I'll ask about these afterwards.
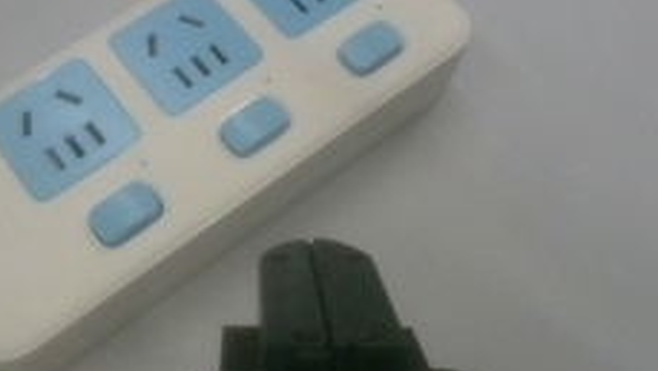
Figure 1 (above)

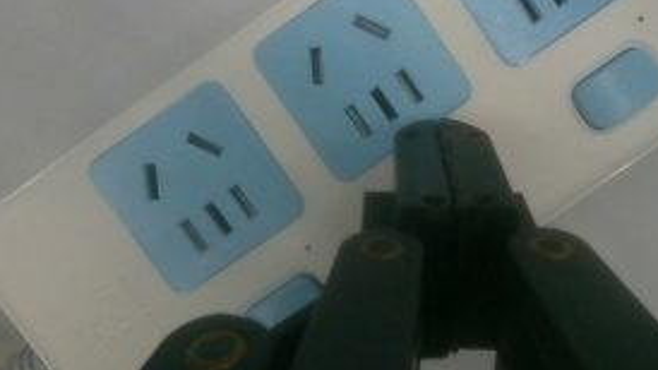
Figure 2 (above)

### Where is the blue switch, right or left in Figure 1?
Left.

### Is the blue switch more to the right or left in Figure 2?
Right.

